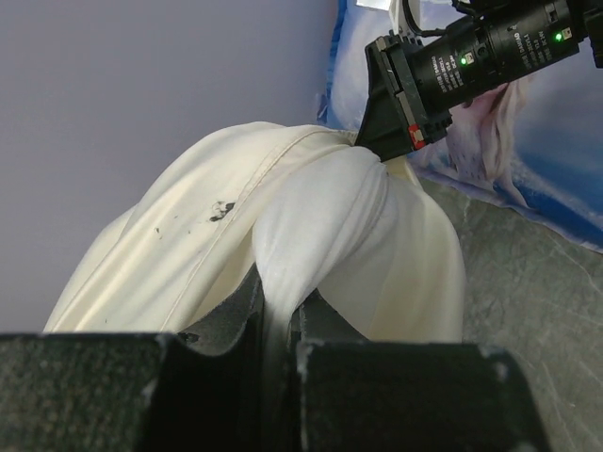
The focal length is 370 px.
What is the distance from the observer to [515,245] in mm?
563

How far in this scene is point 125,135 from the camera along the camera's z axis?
0.58m

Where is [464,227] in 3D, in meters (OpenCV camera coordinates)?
(0.271, -0.002, 0.608)

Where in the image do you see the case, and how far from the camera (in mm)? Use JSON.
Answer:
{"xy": [160, 254], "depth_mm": 183}

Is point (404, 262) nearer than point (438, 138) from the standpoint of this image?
Yes

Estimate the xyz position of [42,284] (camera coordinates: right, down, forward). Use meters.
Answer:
(-0.409, 0.090, 0.580)

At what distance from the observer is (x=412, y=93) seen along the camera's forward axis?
296 mm

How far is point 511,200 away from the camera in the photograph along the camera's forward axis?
56.2 centimetres

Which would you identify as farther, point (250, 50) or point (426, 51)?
point (250, 50)

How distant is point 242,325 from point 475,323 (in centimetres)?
51.3

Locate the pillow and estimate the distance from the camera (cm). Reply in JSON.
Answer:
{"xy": [321, 226], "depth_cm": 13.9}

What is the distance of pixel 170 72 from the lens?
1.916 feet

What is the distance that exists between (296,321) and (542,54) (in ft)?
0.92

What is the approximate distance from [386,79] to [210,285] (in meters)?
0.23

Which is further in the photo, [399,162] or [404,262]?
[399,162]

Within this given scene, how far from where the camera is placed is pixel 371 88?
12.90 inches

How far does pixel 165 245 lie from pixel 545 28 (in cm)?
28.0

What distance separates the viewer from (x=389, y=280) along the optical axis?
18.0 cm

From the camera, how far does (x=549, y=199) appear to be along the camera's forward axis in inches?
19.44
